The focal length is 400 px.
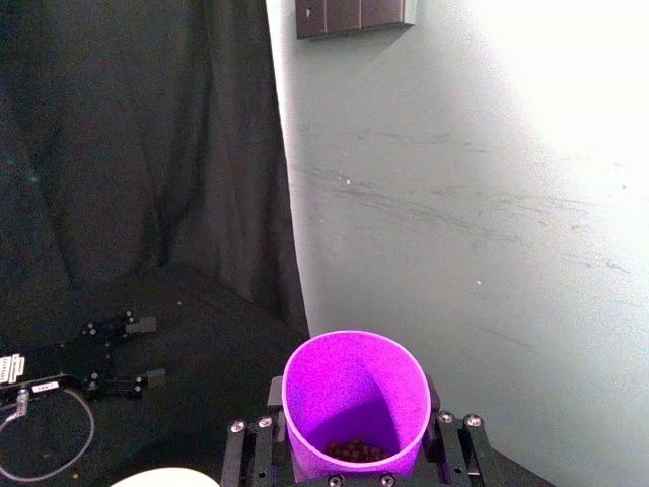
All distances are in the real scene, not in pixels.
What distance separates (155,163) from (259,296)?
1.306 ft

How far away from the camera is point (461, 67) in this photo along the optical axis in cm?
63.6

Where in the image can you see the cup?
[355, 401]

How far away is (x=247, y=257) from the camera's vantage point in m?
0.999

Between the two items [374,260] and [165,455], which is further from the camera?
[374,260]

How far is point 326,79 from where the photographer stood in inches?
33.16

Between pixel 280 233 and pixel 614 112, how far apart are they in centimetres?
65.3

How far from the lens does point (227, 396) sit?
0.532 metres

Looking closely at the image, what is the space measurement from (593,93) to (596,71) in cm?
2.7

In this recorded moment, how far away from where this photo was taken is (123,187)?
2.661 feet

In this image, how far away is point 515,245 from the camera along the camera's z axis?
25.76 inches

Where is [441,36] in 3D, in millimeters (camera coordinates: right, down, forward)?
(192, -340, 647)

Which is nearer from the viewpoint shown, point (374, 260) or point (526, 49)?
point (526, 49)

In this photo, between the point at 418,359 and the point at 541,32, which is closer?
the point at 541,32

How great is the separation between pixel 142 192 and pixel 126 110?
16.6cm

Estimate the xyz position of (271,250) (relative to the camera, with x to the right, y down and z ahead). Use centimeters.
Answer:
(-12.6, 1.4, 96.4)

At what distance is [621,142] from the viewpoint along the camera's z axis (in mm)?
518

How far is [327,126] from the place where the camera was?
876 mm
